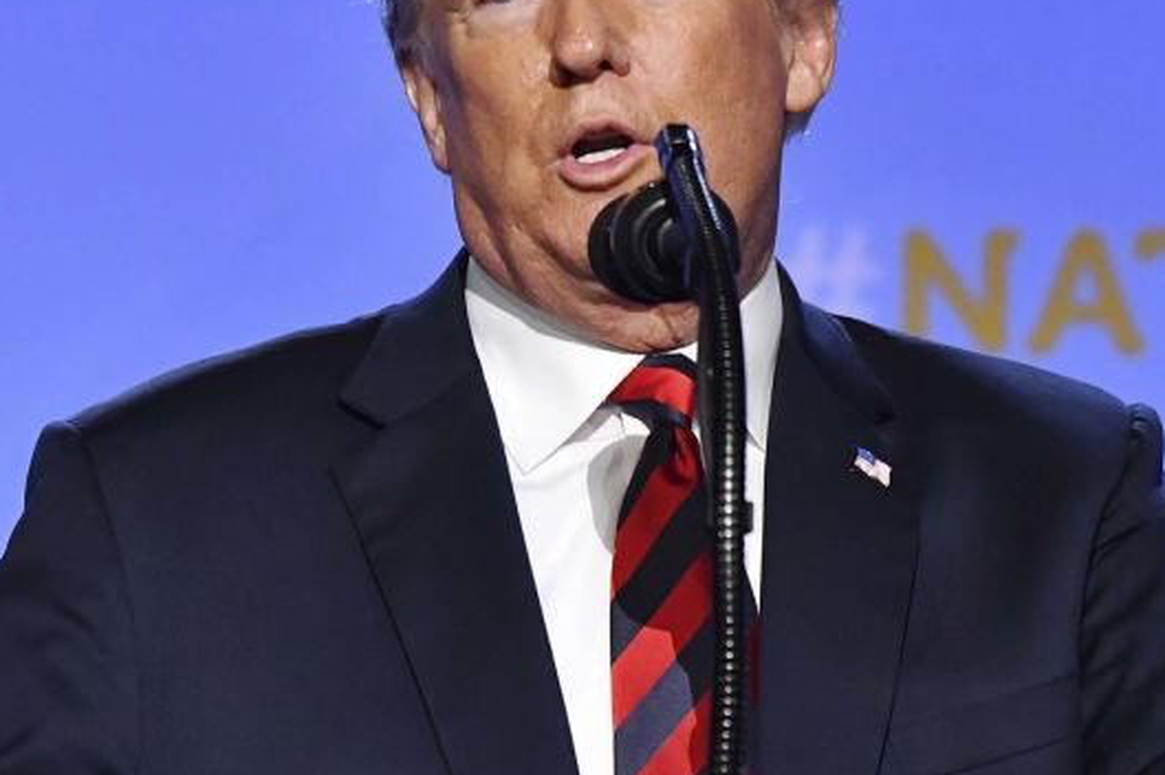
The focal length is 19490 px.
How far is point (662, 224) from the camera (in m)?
7.189
